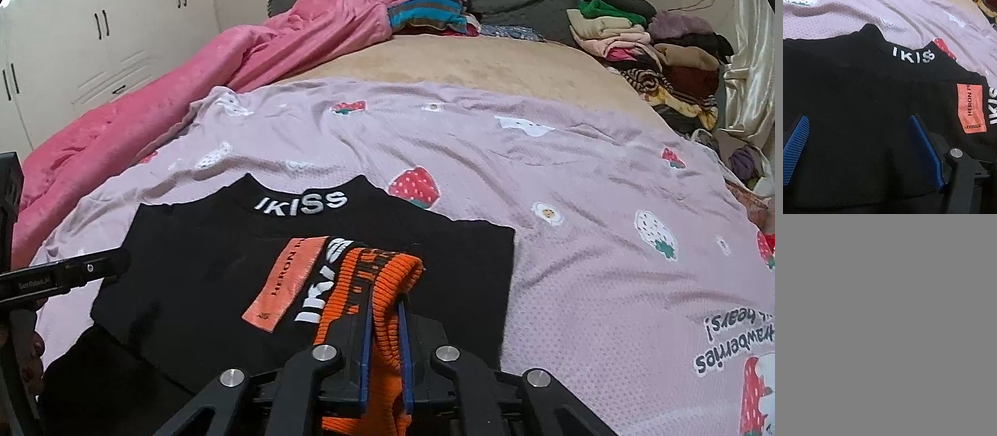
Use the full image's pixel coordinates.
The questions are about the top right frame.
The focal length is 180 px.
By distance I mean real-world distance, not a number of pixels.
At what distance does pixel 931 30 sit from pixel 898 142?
29.1 cm

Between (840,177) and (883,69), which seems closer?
(840,177)

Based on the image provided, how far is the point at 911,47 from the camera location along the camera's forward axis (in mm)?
294

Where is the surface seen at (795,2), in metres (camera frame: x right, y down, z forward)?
(-0.134, -0.151, 0.199)

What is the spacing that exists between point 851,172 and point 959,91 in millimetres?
173

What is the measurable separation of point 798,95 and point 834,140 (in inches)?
2.03

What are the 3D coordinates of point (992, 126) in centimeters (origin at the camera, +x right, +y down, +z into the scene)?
(14.1, 3.2, 21.5)

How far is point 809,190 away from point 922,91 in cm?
16.9

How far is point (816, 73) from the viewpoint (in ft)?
0.527

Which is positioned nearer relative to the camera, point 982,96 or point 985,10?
point 982,96

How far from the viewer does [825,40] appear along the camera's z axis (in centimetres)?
19.2

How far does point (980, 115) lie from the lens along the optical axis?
221 millimetres

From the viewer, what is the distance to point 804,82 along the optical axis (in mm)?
150

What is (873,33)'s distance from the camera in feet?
0.752

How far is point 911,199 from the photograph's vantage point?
15.9cm

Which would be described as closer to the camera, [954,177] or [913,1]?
[954,177]

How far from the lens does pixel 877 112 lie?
17.9cm
